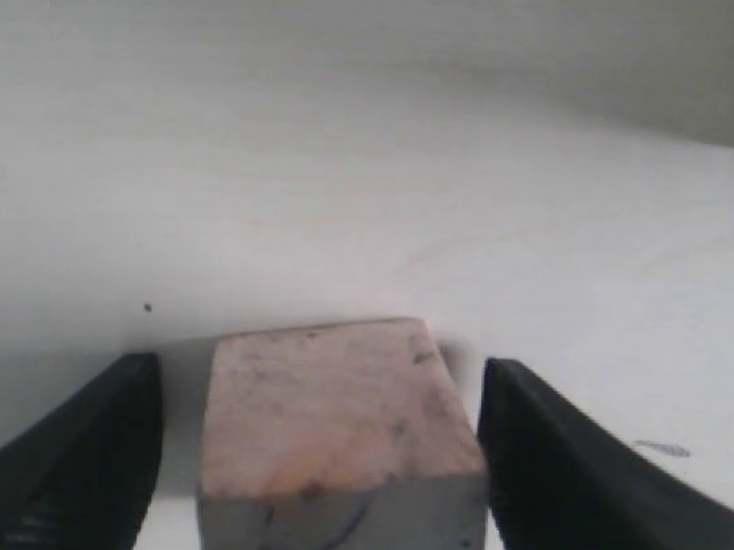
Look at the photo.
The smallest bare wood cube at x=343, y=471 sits 32 mm from the gripper's fingertips.
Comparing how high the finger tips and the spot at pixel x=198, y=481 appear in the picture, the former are higher.
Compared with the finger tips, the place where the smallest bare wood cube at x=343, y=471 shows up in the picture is lower.
